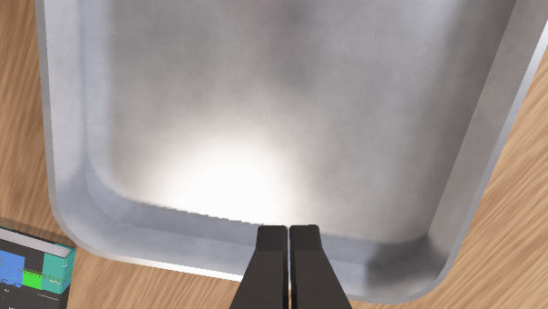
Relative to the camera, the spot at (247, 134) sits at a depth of 26.4 centimetres.
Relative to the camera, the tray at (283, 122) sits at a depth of 26.0 centimetres.
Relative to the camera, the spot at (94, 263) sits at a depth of 31.9 centimetres.
